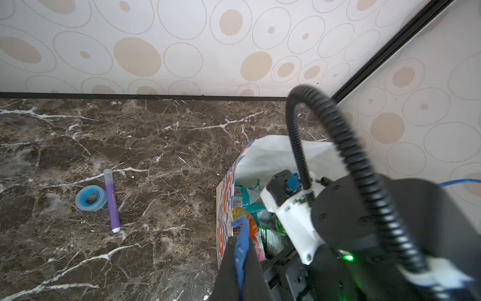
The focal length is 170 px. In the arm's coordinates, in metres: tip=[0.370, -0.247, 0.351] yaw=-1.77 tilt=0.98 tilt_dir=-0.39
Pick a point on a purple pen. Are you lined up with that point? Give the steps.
Purple pen: pixel (107, 171)
Spot straight below the gripper: (195, 247)
Offset right in the image ≈ -0.213 m
Offset up in the image ≈ 0.146 m
Image right, in the arm's axes = (cos(yaw), sin(yaw)) = (cos(-1.77), sin(-1.77)) = (-0.198, -0.980)
Image up, in the arm's axes = (-sin(yaw), cos(yaw)) = (0.980, -0.198)
Move = offset right * image right + offset up * image up = -0.213 * (-0.198, -0.980) + 0.146 * (0.980, -0.198) = (0.185, 0.180) m
Goal = tip + move = (0.370, -0.247) + (0.185, 0.180) = (0.555, -0.067) m
Distance to move = sqrt(0.185^2 + 0.180^2) = 0.258 m
Lined up (within 0.02 m)? 0.258 >= 0.02, so no
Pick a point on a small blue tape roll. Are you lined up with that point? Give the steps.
Small blue tape roll: pixel (91, 189)
Spot straight below the gripper: (195, 247)
Offset right in the image ≈ -0.231 m
Offset up in the image ≈ 0.104 m
Image right, in the arm's axes = (cos(yaw), sin(yaw)) = (cos(-1.77), sin(-1.77)) = (-0.198, -0.980)
Image up, in the arm's axes = (-sin(yaw), cos(yaw)) = (0.980, -0.198)
Move = offset right * image right + offset up * image up = -0.231 * (-0.198, -0.980) + 0.104 * (0.980, -0.198) = (0.148, 0.206) m
Goal = tip + move = (0.370, -0.247) + (0.148, 0.206) = (0.518, -0.041) m
Distance to move = sqrt(0.148^2 + 0.206^2) = 0.254 m
Lined up (within 0.02 m)? 0.254 >= 0.02, so no
